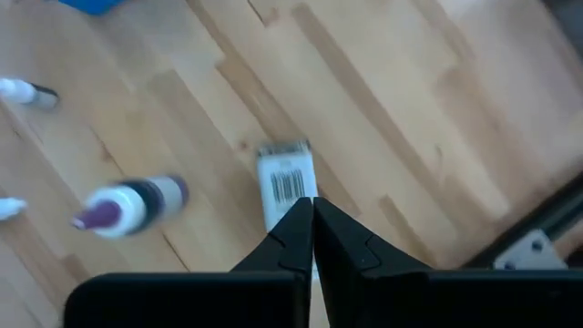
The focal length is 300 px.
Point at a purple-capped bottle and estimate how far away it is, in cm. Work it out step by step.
Pixel: (128, 205)
Endpoints: (121, 181), (138, 231)
Span in pixels = sqrt((138 - 121)^2 + (231 - 181)^2) = 53 px
True span ≈ 3.2 cm
Depth = focal length * true span / span in pixels = 300 * 3.2 / 53 = 18.1 cm
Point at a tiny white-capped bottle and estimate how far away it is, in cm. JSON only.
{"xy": [23, 92], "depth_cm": 22.3}
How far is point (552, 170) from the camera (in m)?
0.278
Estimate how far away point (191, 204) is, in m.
0.263
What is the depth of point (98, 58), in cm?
25.9
